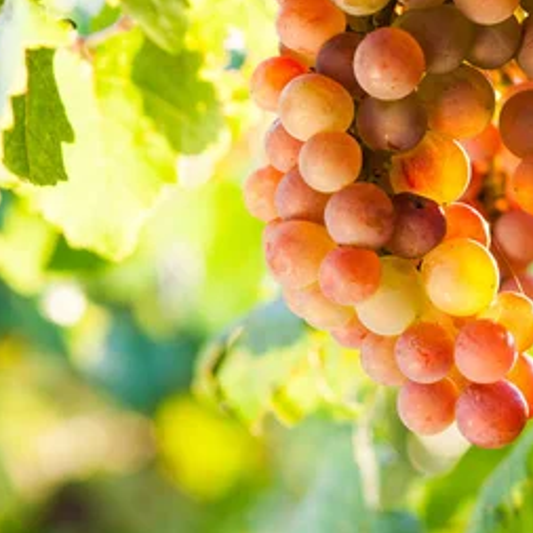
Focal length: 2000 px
What width must the gripper clear to close on the translucent grape located at (460, 277)?
Answer:
About 0.016m across.
Which one is closer to the lens, the translucent grape located at (460, 277) or the grape leaf located at (106, 154), in this image?
Answer:
I'd say the translucent grape.
